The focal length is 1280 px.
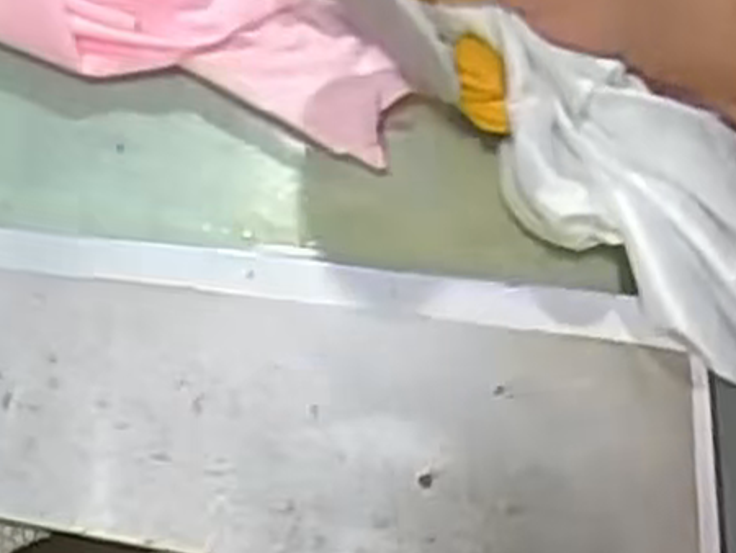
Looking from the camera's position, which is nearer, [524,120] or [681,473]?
[681,473]

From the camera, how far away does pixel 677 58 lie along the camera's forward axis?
36.2 cm

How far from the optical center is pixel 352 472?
1.075 ft

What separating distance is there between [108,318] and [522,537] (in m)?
0.126

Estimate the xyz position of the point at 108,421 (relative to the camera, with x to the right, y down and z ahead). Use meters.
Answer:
(-0.067, 0.037, 0.334)

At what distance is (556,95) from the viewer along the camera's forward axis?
0.357m

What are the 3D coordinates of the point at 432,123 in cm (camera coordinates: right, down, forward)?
(2.1, -4.8, 40.3)

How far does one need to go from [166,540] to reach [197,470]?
20 mm

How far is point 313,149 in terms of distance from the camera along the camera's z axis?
0.388 m

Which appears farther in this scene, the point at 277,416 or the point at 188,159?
the point at 188,159

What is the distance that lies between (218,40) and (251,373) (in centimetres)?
11.8

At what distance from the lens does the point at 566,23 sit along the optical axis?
352 millimetres

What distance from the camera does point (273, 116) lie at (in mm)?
395

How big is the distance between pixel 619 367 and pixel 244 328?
0.103m

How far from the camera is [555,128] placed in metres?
0.365

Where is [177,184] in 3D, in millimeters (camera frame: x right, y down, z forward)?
(-57, -28, 386)

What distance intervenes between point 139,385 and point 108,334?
19 mm

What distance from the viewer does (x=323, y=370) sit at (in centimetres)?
34.3

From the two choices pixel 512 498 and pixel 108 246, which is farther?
pixel 108 246

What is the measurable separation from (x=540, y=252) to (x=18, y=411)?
0.152 metres

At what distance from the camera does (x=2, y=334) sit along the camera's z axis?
1.140 ft
